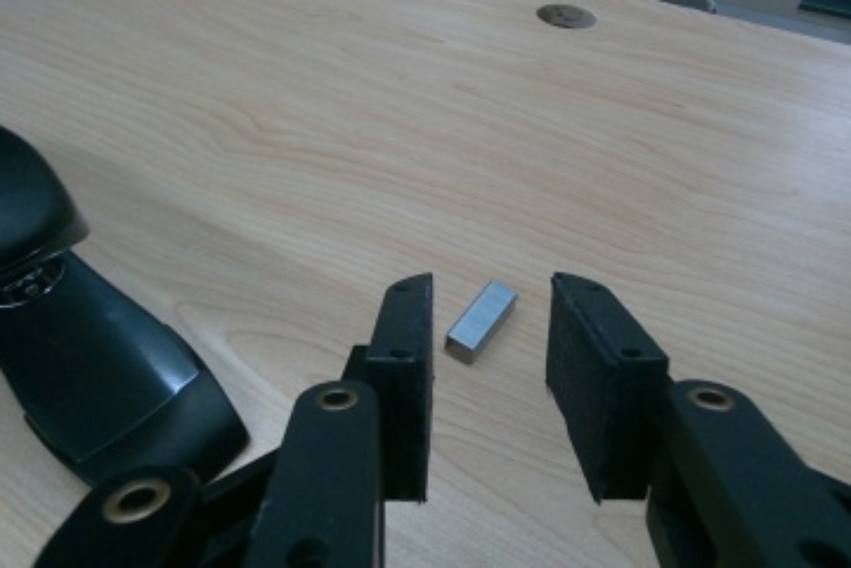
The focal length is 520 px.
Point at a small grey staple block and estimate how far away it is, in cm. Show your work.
Pixel: (481, 318)
Endpoints: (453, 356), (506, 286)
Apparent size = √((506 − 453)² + (356 − 286)²) = 88 px
Physical size ≈ 3.7 cm
Depth = focal length × physical size / apparent size = 520 × 3.7 / 88 = 21.9 cm
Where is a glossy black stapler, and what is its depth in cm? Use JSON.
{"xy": [119, 396], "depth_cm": 16.7}
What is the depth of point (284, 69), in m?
0.340
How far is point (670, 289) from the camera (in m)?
0.230
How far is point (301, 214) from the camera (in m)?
0.249
